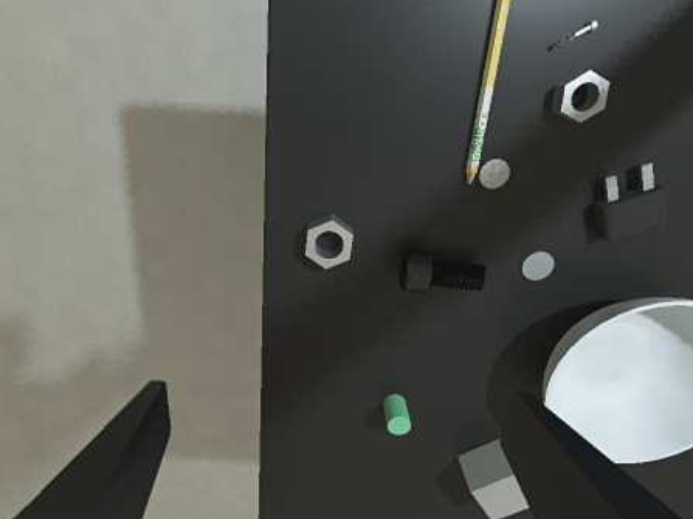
how much up/down does the arm need to go, in the gripper's frame, to face the coin @ [493, 174] straight on
Use metres.
Answer: Up 0.014m
Horizontal and vertical move so the jaws point at the cap @ [397, 414]?
a: left 0.070m and up 0.176m
b: right 0.070m and down 0.176m
c: left 0.070m and down 0.176m
d: right 0.070m and up 0.176m
Answer: b
How far must the end effector move forward until its tips are level with the nut @ [591, 103]?
a: 0.225m
b: 0.151m
c: 0.102m
d: 0.334m
Answer: a
Left/right offset of the bolt @ [575, 34] with respect to the end effector?
a: left 0.155m
b: right 0.155m
Answer: b
What forward distance along the gripper's pointing direction separates the fingertips from the bolt @ [437, 273]?
a: 0.034m
b: 0.063m
c: 0.216m
d: 0.117m
Answer: c
Tell me whether the nut @ [591, 103] is above or below the gripper axis in the wrist view, and how far.
a: down 0.060m
b: up 0.060m
Answer: b
